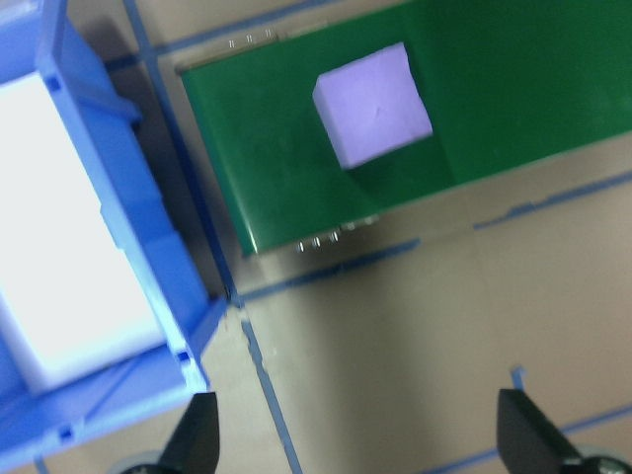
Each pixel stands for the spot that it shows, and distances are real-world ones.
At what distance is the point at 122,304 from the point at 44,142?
0.495 ft

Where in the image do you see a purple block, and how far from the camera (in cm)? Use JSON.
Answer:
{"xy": [372, 105], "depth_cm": 32.5}

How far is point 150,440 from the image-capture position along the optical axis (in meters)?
0.46

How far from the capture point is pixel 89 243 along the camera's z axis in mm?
393

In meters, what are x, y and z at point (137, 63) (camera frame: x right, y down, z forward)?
(-0.161, -0.154, 0.403)

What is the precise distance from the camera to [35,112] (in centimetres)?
37.7

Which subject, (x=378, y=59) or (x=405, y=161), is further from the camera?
(x=405, y=161)

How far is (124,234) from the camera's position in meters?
0.28

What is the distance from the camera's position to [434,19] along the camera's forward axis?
33.9cm

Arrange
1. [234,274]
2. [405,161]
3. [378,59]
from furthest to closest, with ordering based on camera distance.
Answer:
[234,274]
[405,161]
[378,59]

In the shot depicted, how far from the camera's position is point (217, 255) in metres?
0.43

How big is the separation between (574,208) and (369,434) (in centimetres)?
29.7

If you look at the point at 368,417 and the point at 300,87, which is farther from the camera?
the point at 368,417

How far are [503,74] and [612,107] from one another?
9.0cm

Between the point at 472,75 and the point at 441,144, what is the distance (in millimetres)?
56

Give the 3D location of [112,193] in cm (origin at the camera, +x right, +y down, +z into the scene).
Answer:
(-12.8, -2.7, 28.2)

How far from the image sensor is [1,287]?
39.5cm

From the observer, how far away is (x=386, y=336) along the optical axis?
1.465ft
